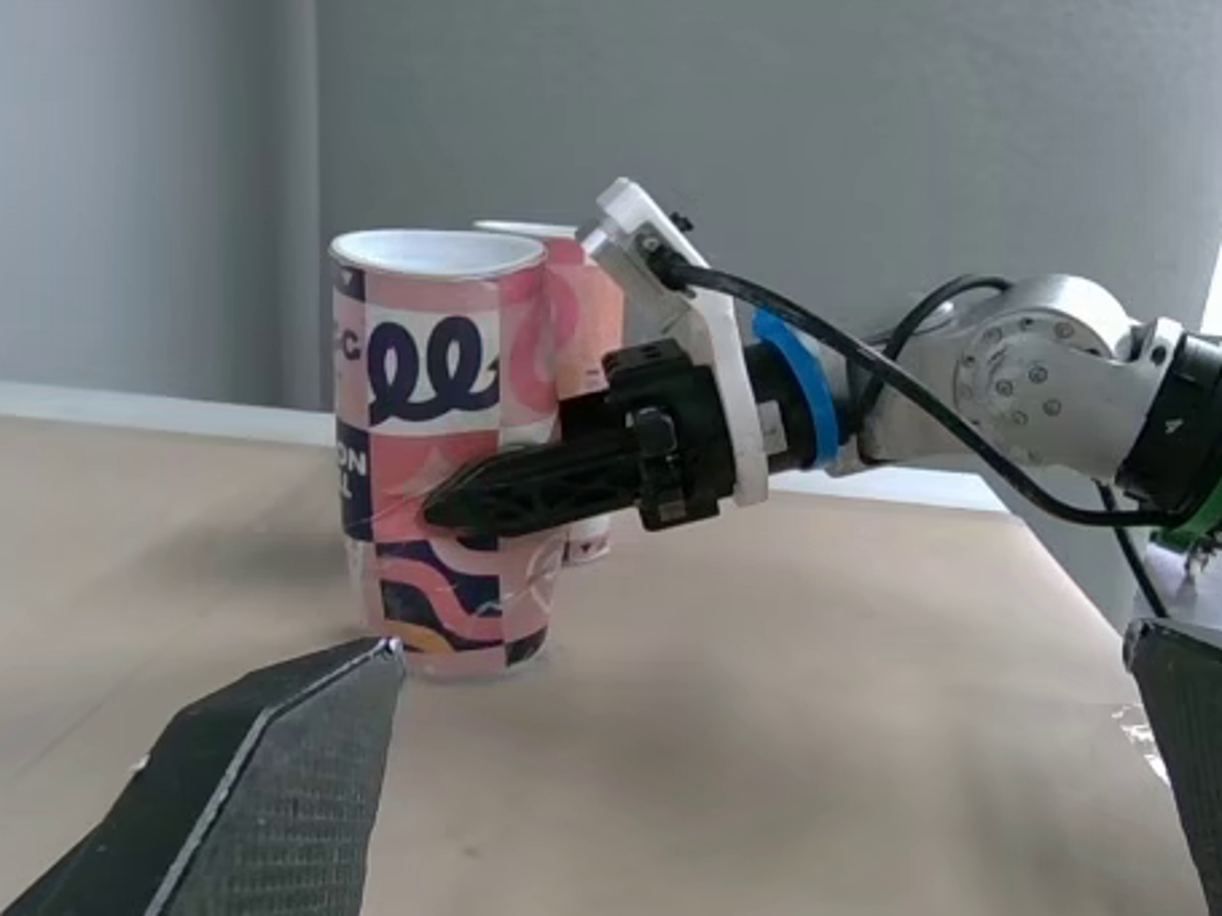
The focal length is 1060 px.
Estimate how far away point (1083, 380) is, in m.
0.354
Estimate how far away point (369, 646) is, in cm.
9.8
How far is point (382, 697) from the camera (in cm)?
9.9
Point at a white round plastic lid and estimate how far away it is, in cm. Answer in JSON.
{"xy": [401, 259], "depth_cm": 35.9}
